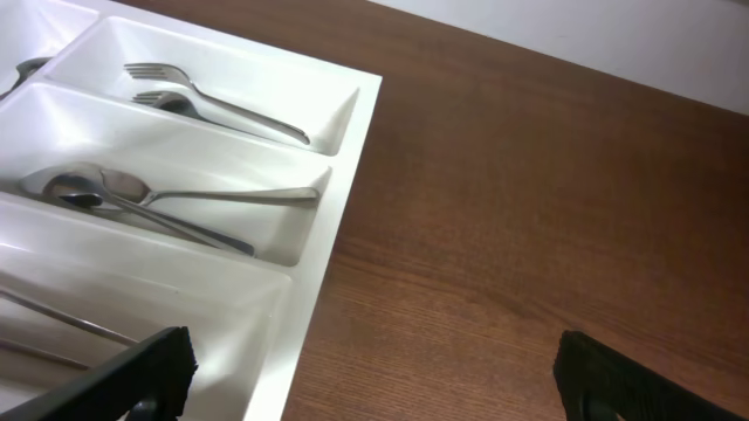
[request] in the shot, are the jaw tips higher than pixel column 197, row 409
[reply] Yes.
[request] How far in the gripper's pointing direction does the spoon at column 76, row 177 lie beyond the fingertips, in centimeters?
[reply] 21.3 centimeters.
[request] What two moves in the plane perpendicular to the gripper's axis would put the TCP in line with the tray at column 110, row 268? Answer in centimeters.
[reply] Left 19.0 centimeters and down 8.1 centimeters.
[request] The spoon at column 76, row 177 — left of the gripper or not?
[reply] Yes.
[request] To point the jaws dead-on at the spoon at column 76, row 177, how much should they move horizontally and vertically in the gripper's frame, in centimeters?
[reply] Left 23.9 centimeters and down 3.1 centimeters.
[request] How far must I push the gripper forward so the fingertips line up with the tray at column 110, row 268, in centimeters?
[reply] 15.7 centimeters.
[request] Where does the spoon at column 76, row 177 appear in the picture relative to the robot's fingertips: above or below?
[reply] Above.
